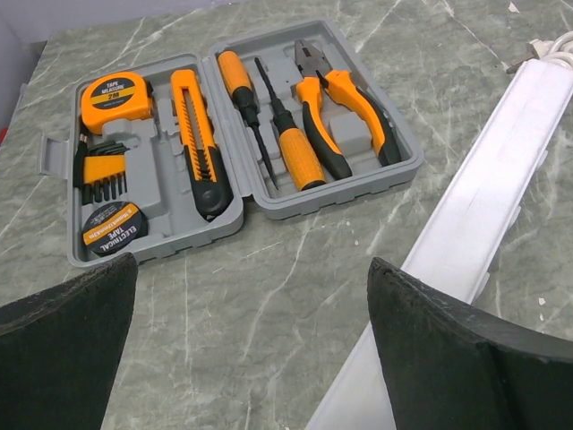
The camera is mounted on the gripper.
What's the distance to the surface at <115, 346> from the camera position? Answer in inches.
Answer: About 4.9 in
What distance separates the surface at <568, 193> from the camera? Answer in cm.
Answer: About 27.0 cm
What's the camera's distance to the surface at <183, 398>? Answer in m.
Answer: About 0.216 m
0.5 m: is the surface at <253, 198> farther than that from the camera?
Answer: Nope
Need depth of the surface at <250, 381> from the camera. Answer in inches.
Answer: About 8.6 in
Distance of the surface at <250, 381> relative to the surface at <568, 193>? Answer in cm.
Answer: About 24.3 cm
